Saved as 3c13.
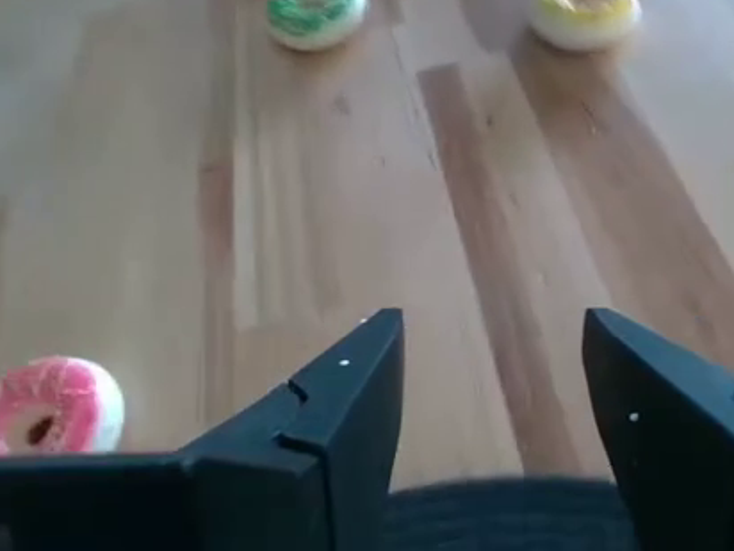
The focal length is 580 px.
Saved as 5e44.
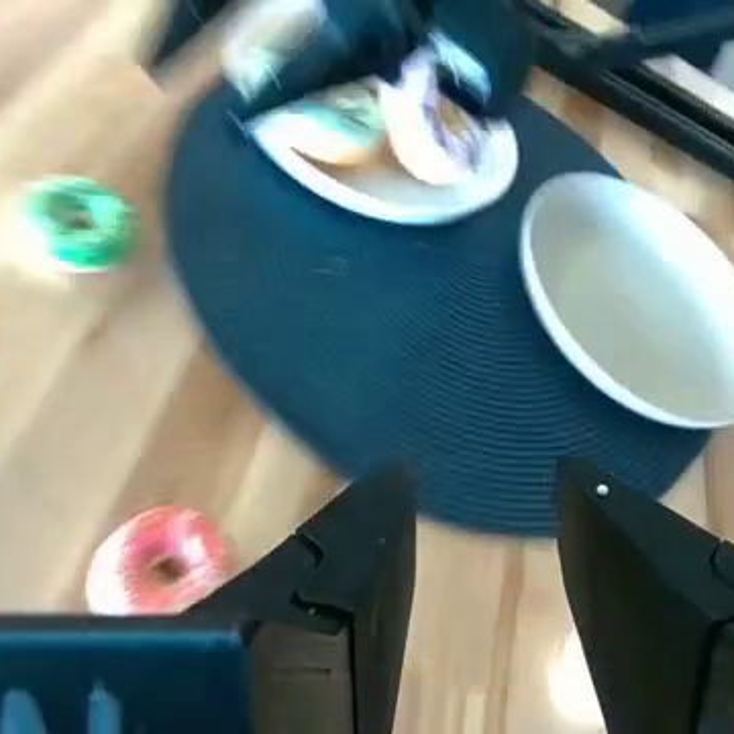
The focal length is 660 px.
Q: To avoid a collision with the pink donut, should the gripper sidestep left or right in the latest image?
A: right
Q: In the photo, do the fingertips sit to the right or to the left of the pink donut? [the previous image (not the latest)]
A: right
